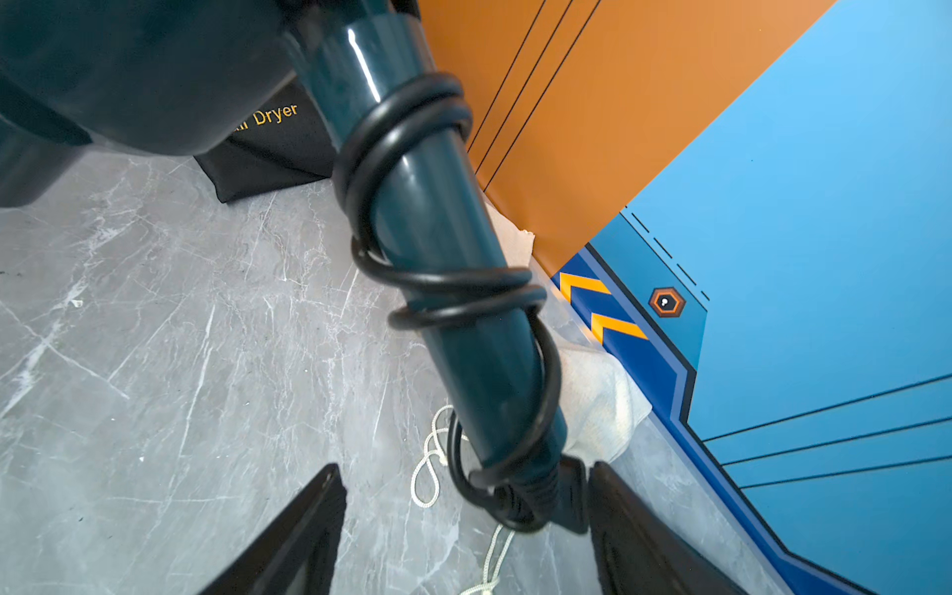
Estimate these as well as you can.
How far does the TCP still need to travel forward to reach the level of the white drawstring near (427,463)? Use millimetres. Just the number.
160
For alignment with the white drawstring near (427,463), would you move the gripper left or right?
left
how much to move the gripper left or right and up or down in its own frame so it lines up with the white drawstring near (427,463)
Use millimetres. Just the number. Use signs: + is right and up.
[-39, -200]
